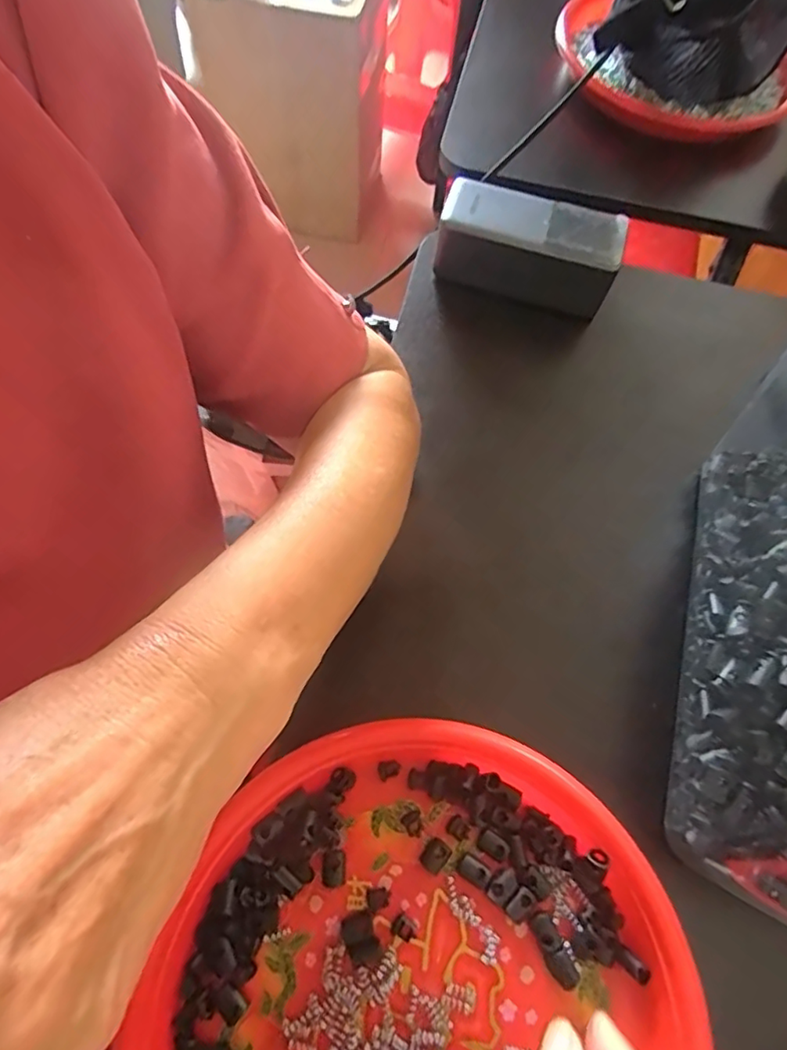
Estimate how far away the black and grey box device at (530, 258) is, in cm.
42.4
